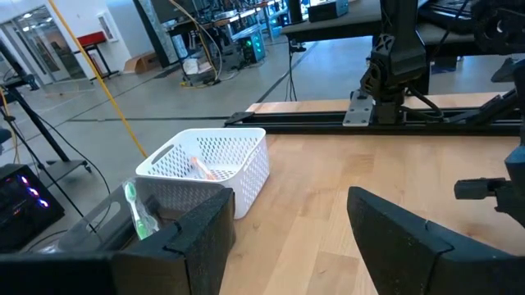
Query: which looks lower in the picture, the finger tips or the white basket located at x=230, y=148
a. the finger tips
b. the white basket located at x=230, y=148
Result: a
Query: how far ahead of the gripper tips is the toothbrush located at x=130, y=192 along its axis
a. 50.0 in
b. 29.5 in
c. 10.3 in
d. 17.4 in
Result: c
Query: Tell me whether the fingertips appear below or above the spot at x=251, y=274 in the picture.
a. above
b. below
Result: a
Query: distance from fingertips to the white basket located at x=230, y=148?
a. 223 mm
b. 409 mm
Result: b
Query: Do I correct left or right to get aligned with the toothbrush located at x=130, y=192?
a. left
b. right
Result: a
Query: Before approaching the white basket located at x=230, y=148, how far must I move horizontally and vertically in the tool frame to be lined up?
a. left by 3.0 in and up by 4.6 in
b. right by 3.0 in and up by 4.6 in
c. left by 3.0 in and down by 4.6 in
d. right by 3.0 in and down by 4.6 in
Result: c
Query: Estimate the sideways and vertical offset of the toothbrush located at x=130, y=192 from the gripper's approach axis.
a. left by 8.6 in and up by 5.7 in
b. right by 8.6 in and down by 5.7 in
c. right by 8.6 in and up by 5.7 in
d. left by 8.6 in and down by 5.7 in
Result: d
